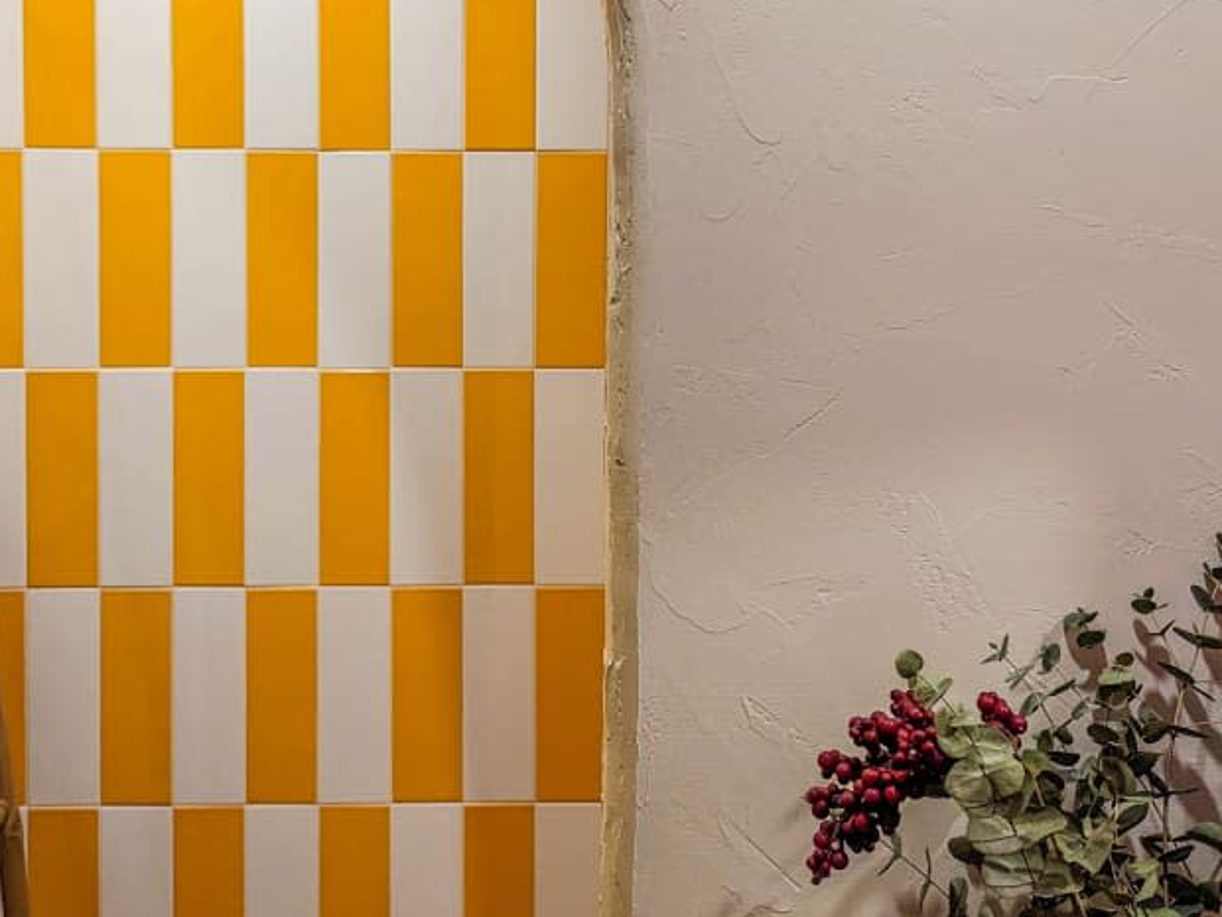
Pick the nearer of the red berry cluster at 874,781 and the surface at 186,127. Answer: The red berry cluster at 874,781.
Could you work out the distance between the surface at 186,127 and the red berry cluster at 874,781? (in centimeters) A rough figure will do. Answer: 141 centimeters.
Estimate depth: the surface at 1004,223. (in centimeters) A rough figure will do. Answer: 206 centimeters.
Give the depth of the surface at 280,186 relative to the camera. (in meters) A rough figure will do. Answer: 3.04 meters.
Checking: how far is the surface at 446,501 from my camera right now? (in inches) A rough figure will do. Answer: 121 inches.
